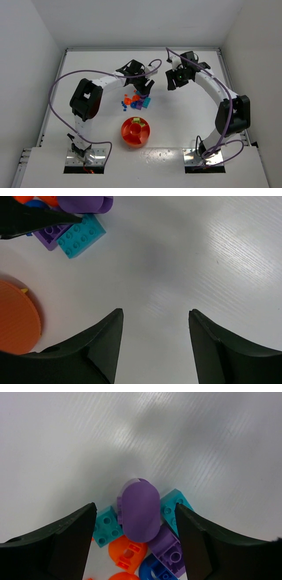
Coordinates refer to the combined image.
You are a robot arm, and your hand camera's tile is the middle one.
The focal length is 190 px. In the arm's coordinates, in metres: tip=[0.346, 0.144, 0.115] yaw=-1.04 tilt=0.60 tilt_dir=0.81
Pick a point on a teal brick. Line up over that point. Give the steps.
Teal brick: pixel (81, 236)
Spot straight below the gripper: (173, 274)
Error right in the picture ≈ -0.124 m
Error up in the picture ≈ 0.054 m
Picture right, in the arm's axes = (cos(yaw), sin(yaw)) = (cos(-1.04), sin(-1.04)) = (0.506, -0.862)
Picture up, in the arm's axes = (-sin(yaw), cos(yaw)) = (0.862, 0.506)
Move = error right × picture right + error up × picture up = -0.124 × (0.506, -0.862) + 0.054 × (0.862, 0.506) = (-0.016, 0.134) m
Goal = tip + move = (0.346, 0.144) + (-0.016, 0.134) = (0.330, 0.278) m
Length of the move = √((-0.016)² + 0.134²) = 0.135 m
Lined up before moving (within 0.02 m)? 0.135 ≥ 0.02, so no
